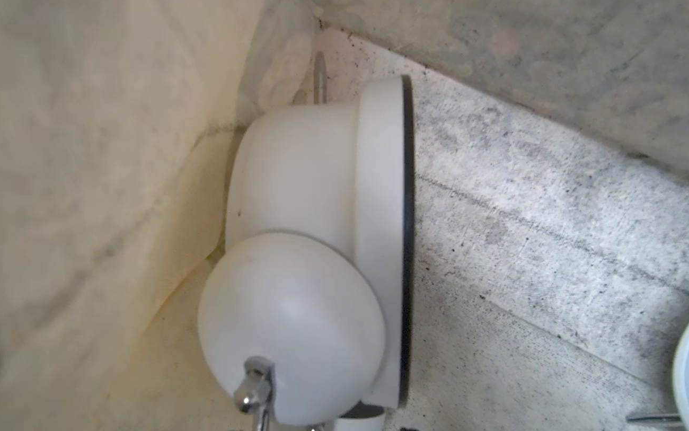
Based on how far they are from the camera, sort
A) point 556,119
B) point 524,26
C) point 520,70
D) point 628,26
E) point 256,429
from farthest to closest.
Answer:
point 556,119
point 520,70
point 524,26
point 628,26
point 256,429

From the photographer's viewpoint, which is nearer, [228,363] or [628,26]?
[228,363]

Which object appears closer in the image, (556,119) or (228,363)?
(228,363)

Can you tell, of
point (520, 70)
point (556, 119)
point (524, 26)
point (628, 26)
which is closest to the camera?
point (628, 26)

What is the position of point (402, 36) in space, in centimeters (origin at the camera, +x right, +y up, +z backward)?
(2.8, 8.3, -18.6)

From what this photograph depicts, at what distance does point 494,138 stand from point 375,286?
0.476 ft

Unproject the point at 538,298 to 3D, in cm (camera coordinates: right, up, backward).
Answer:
(11.1, -4.6, -21.1)

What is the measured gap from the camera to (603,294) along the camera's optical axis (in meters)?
0.203

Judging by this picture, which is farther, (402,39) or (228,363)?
(402,39)

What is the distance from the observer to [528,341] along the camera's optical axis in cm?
20.0

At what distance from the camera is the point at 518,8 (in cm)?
13.9

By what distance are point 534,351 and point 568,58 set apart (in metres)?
0.137

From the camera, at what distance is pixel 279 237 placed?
0.295 ft

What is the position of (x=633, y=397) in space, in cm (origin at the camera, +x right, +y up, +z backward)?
(15.1, -9.0, -19.1)

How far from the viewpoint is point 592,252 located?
0.201 meters

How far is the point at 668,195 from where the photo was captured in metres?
0.191

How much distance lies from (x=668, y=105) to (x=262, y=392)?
176mm

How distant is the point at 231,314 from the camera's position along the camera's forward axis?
8.3 centimetres

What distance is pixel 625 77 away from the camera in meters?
0.145

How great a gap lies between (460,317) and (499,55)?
12.4 centimetres

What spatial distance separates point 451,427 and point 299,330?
0.429ft

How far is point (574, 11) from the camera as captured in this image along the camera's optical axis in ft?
0.426

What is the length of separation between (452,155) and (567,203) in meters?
0.066
